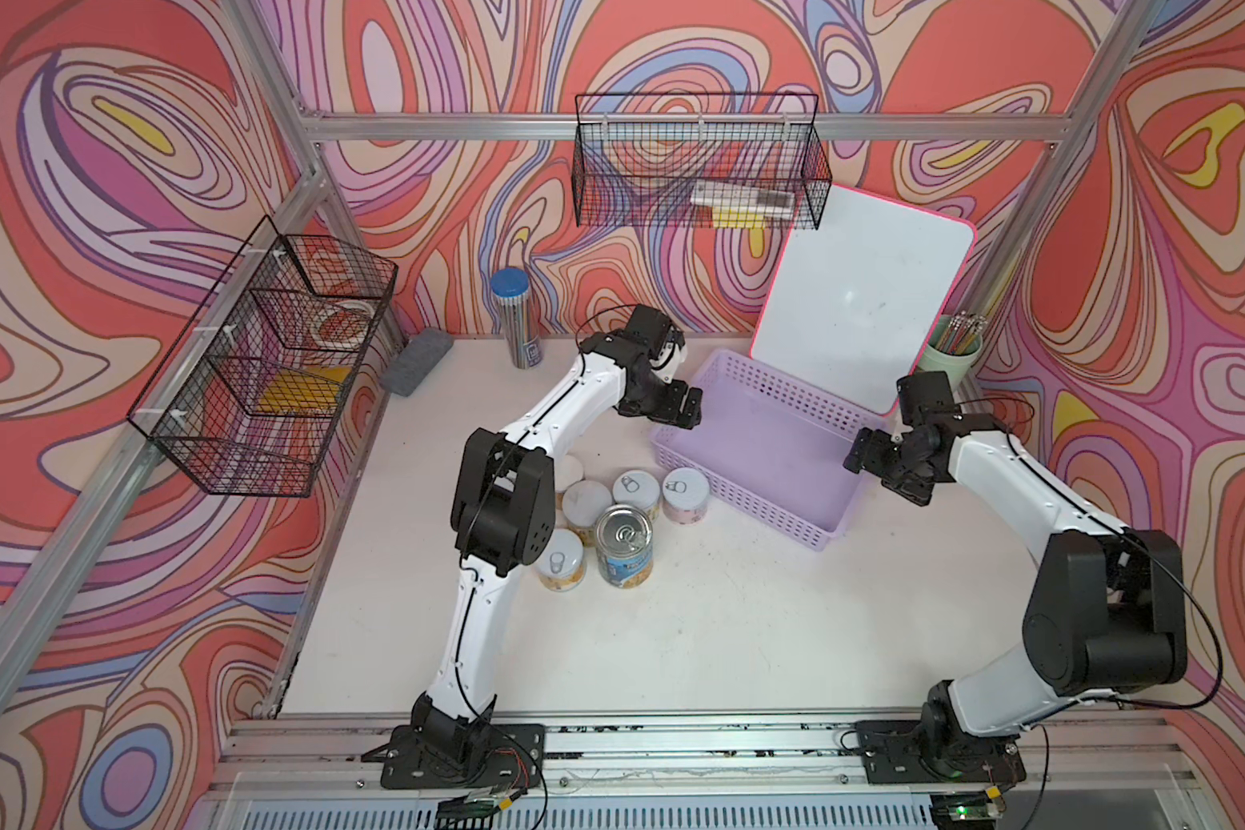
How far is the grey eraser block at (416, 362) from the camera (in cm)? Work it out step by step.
Physical span ≈ 15.8 cm
Edges: (388, 390), (444, 334)
Apparent span = sqrt((444 - 388)^2 + (390 - 334)^2) = 79 px
Focal length ≈ 590 px
Depth = focal length * physical span / apparent span = 590 * 15.8 / 79 = 118.0 cm
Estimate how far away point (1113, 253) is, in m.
0.847
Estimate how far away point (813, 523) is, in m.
0.874
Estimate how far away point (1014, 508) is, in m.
0.553
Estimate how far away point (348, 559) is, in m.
0.951
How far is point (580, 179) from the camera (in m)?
0.941
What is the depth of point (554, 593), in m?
0.888
